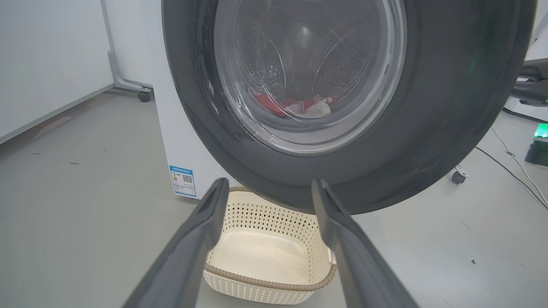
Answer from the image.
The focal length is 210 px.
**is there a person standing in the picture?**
no, there's no person in view.

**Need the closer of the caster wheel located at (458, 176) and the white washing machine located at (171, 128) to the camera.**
The white washing machine

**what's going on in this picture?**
a gripper's two fingers reach toward a cream basket on the floor beneath the round door of a front-loading washing machine.

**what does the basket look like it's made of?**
it looks like it's made of plastic.

